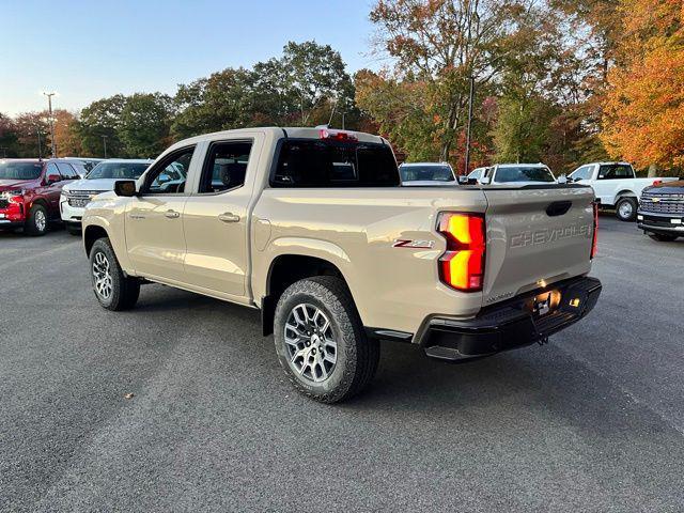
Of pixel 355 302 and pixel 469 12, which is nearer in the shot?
pixel 355 302

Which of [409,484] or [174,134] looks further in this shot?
[174,134]

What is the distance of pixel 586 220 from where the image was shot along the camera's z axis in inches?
147

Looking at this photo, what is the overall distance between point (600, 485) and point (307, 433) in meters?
1.63

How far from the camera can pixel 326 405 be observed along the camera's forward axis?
3.50m

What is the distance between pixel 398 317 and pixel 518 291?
794 mm

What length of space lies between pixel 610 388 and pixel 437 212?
2154 mm

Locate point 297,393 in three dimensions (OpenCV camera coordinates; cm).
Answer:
(-32, 101, 369)

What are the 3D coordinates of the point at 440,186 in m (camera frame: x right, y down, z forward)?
(0.61, -0.43, 3.10)

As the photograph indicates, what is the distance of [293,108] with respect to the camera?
235 feet

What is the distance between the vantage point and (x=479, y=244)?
9.05 ft

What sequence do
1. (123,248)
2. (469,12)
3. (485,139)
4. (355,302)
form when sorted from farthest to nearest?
1. (485,139)
2. (469,12)
3. (123,248)
4. (355,302)

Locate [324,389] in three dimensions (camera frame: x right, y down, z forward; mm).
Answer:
(-121, 912, 3455)

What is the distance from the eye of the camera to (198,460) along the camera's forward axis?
2828 millimetres

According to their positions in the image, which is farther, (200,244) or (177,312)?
(177,312)

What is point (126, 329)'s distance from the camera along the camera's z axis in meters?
5.20

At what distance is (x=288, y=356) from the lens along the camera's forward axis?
372 centimetres

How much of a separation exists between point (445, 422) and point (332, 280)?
3.89 feet

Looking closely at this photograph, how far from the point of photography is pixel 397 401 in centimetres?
356

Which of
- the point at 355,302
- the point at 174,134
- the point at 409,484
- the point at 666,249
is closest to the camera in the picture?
the point at 409,484

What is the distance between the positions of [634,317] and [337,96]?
69.0 meters

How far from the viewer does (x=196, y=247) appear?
14.6 ft

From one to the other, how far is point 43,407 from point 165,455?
1.19 metres
